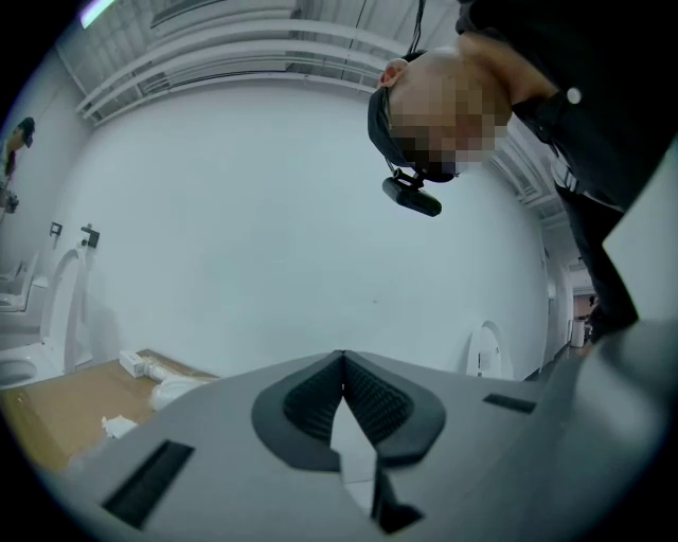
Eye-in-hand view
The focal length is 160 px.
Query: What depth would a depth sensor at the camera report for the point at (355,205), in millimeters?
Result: 677
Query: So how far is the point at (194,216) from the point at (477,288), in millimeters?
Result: 1493
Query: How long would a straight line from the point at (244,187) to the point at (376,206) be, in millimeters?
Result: 596
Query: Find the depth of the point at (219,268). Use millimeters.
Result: 520
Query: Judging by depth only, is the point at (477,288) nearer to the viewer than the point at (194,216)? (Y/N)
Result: N.
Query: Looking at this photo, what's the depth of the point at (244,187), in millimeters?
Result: 583
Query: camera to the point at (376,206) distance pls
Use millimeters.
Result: 701
